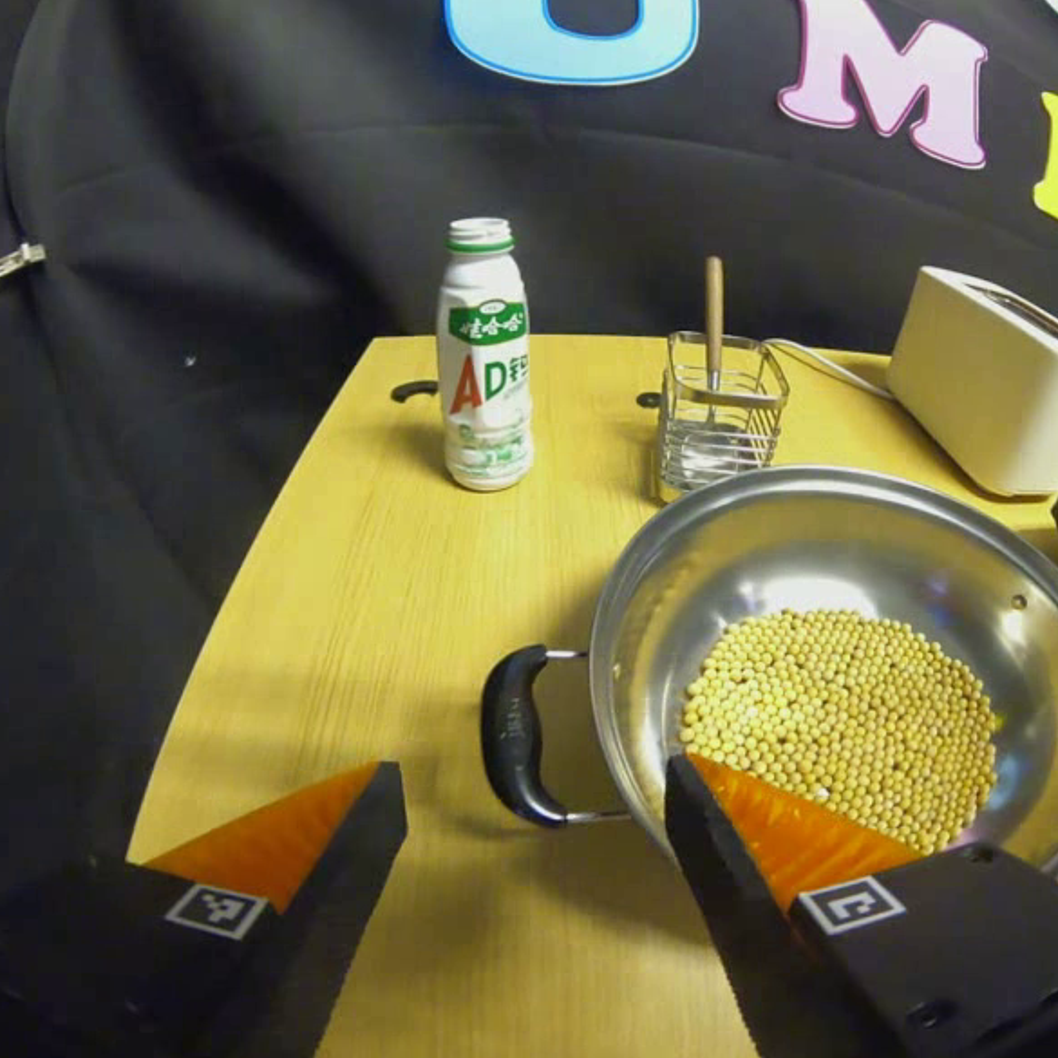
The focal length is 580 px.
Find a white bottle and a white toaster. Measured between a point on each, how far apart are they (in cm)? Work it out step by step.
White bottle: pixel (478, 308), depth ≈ 31.6 cm
White toaster: pixel (1001, 375), depth ≈ 35.0 cm
Offset across the image ≈ 42.2 cm
Depth offset = 35.0 − 31.6 = 3.4 cm
Distance = √(offset across the image² + depth offset²) = √(42.2² + 3.4²) = 42.3 cm
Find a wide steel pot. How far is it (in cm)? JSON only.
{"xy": [791, 538], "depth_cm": 28.8}
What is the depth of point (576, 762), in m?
0.238
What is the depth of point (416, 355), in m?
0.591
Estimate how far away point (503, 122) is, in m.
0.483
